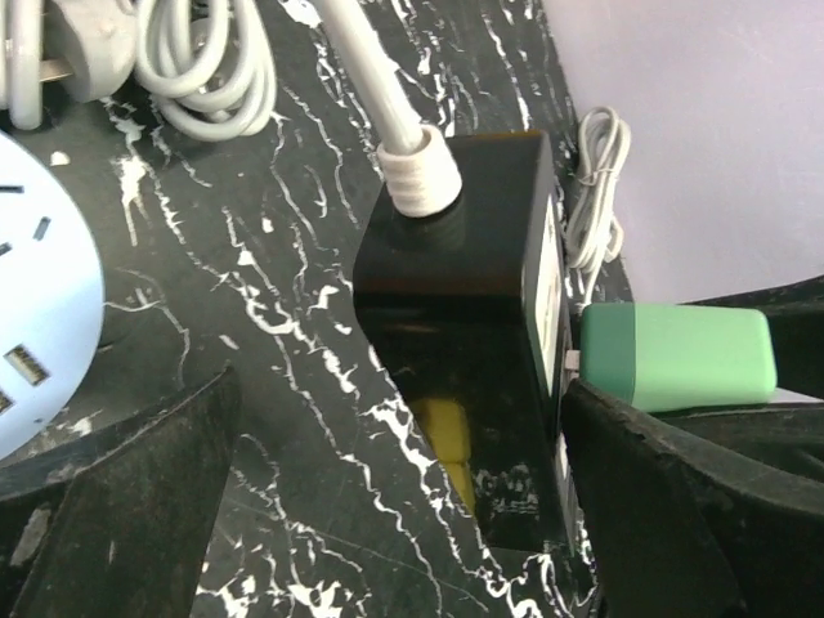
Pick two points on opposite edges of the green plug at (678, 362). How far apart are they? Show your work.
Physical size: about 2.8 cm
Edges: (677, 408), (680, 305)
Apparent size = sqrt((680 - 677)^2 + (408 - 305)^2) = 103 px
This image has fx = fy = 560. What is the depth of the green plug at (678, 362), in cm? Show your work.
Distance from the camera = focal length * physical size / apparent size = 560 * 2.8 / 103 = 15.2 cm
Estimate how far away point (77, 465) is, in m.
0.083
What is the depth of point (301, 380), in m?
0.275
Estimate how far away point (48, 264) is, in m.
0.168
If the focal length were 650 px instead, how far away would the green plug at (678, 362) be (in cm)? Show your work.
Distance from the camera = focal length * physical size / apparent size = 650 * 2.8 / 103 = 17.7 cm
